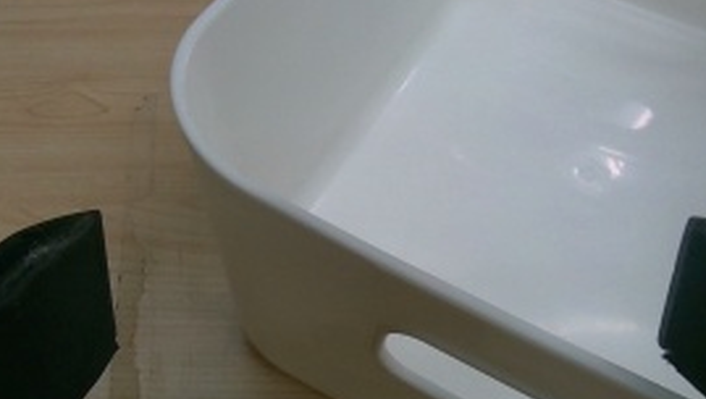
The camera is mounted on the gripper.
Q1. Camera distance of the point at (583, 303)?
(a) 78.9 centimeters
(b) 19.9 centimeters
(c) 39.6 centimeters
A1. (b)

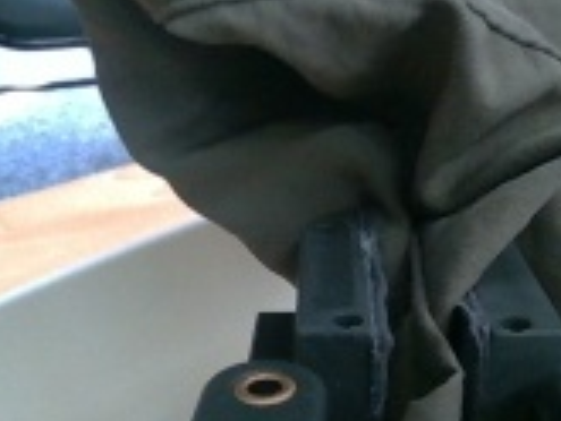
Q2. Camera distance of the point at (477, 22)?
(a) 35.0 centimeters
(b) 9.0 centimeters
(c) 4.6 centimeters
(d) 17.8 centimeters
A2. (b)

